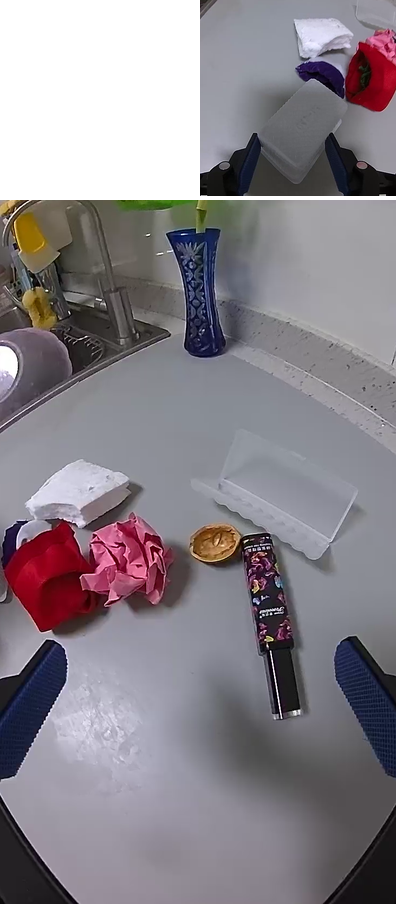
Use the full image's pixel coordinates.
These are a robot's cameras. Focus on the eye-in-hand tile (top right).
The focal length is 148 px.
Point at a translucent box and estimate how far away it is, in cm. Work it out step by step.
Position in the image: (303, 127)
Endpoints: (276, 111), (324, 145)
Size in the image = √((324 - 276)² + (145 - 111)²) = 59 px
Physical size ≈ 4.3 cm
Distance = focal length · physical size / size in the image = 148 · 4.3 / 59 = 10.8 cm
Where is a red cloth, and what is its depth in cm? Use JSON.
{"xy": [375, 80], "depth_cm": 12.0}
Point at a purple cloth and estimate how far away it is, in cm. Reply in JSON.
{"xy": [322, 75], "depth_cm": 13.9}
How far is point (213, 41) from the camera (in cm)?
16.8
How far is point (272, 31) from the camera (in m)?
0.185
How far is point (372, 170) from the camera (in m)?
0.067
